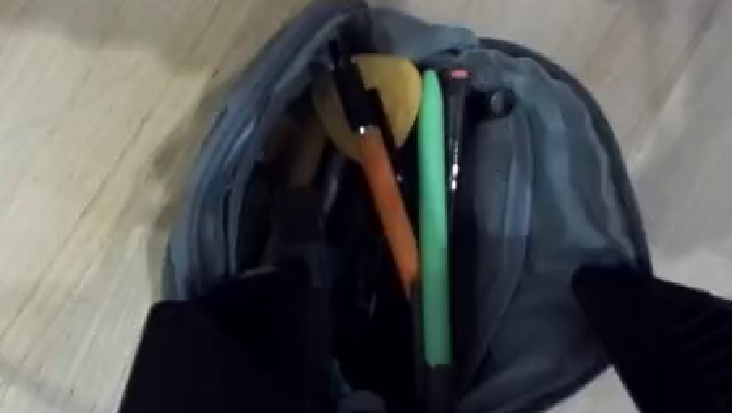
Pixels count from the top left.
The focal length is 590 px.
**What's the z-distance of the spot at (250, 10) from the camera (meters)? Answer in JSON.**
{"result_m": 0.240}

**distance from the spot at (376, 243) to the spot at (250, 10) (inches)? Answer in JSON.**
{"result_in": 4.2}

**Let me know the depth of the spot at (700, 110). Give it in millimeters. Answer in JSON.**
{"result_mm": 302}

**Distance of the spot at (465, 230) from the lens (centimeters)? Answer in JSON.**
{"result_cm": 23.5}

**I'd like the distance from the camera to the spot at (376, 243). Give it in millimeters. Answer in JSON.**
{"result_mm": 235}

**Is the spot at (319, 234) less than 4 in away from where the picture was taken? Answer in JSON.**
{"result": false}

